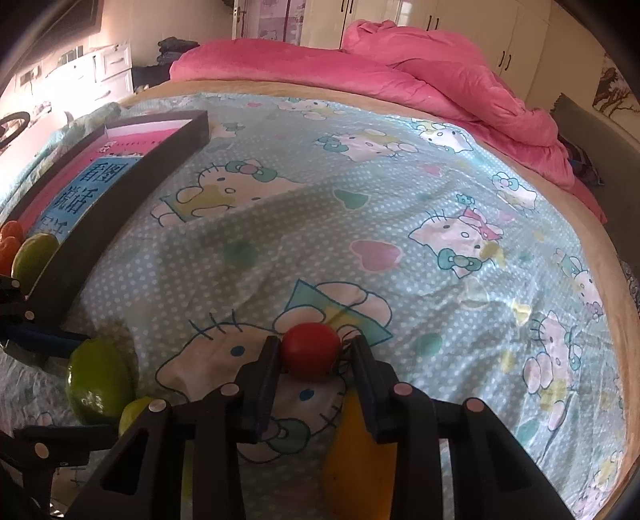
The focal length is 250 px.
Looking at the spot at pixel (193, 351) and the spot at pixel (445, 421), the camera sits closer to the spot at pixel (445, 421).
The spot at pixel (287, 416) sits 106 millimeters from the camera.
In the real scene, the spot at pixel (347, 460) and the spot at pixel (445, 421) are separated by 44 millimeters, point to point.
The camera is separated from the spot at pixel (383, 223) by 186 millimeters.
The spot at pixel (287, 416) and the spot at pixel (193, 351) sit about 59 millimeters from each other.
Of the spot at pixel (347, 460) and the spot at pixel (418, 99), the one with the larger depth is the spot at pixel (418, 99).
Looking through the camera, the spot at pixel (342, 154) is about 247 millimeters away.
